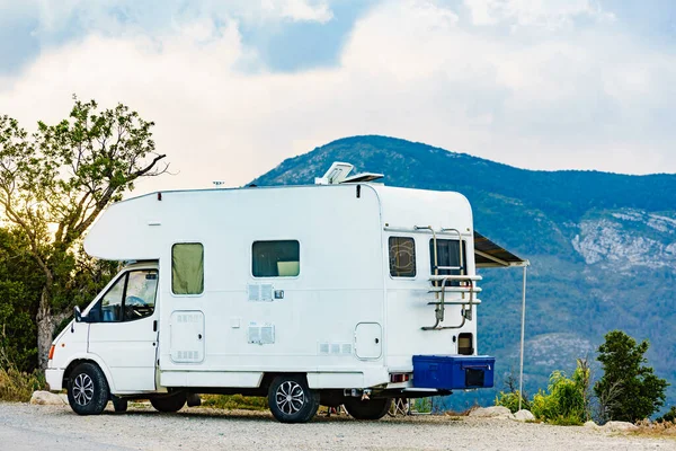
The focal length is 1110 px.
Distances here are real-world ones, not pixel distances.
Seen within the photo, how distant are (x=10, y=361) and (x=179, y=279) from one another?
11.8 meters

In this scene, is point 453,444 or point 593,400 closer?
point 453,444

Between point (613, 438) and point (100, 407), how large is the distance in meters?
7.18

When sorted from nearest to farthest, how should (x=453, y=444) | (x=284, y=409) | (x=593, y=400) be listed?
(x=453, y=444) < (x=284, y=409) < (x=593, y=400)

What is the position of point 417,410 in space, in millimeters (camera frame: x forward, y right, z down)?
(19406, 1395, 3254)

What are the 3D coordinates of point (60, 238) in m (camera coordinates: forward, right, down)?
(26.66, -6.70, 0.31)

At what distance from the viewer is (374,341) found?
1425 centimetres

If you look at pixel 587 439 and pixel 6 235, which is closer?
pixel 587 439

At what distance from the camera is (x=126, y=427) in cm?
1412

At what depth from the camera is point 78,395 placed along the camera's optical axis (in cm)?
1602

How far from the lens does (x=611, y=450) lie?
1195cm

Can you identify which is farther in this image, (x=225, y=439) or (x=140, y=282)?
(x=140, y=282)

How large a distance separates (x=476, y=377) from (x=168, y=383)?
14.0ft

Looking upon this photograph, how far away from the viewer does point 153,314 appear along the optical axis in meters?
15.6

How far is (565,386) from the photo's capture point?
19.3 metres

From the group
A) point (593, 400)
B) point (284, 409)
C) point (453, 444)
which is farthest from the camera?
point (593, 400)

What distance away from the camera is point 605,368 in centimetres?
2897

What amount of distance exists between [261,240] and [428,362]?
2.76 meters

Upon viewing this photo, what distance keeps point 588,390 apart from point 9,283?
1331 cm

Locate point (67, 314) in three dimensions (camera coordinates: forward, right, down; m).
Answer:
(26.53, -6.50, 2.12)

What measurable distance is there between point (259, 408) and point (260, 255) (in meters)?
4.63

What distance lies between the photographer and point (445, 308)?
15000 mm

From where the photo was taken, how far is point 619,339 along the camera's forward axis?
2948cm
